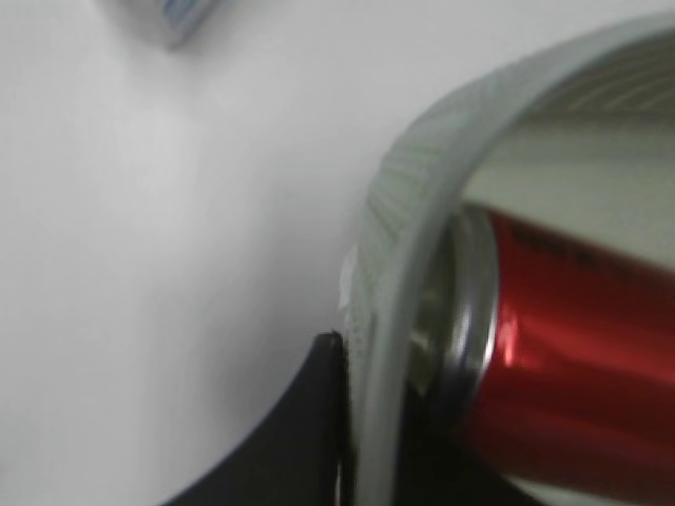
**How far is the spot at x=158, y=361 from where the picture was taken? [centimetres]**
That's 21.6 cm.

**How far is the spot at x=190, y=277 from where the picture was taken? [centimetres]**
That's 21.3 cm.

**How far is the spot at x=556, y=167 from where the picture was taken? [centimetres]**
That's 17.2 cm.

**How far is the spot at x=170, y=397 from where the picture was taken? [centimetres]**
That's 21.9 cm.

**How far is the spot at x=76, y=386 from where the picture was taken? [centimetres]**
That's 21.2 cm.

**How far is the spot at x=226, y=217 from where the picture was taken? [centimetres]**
That's 21.2 cm.

